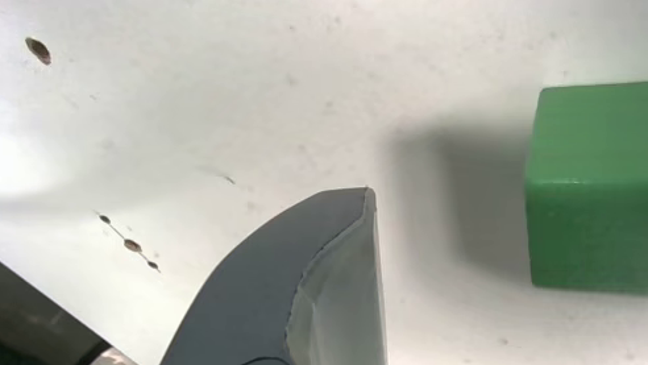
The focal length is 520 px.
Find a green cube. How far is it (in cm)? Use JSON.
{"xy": [624, 186], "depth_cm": 10.6}
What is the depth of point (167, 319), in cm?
34.4
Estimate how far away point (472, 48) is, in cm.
13.8
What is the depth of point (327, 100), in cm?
16.7
